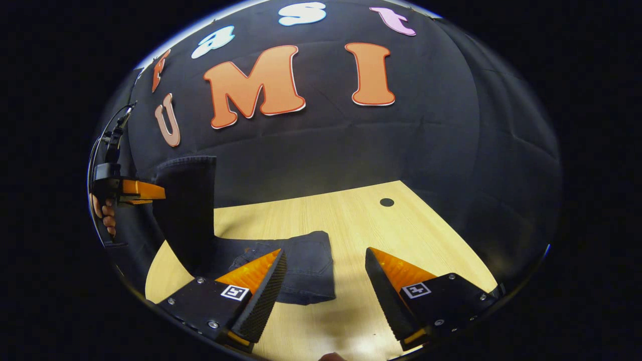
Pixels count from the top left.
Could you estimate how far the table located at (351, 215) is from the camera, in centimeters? approx. 54.5 centimeters
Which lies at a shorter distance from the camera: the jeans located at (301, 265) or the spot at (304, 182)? the jeans located at (301, 265)
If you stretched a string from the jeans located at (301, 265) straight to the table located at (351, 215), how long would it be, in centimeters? approx. 28.2 centimeters
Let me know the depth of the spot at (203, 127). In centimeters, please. approx. 46.4 centimeters
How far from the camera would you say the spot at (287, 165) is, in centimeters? approx. 60.7 centimeters
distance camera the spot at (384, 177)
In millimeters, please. approx. 684 millimeters
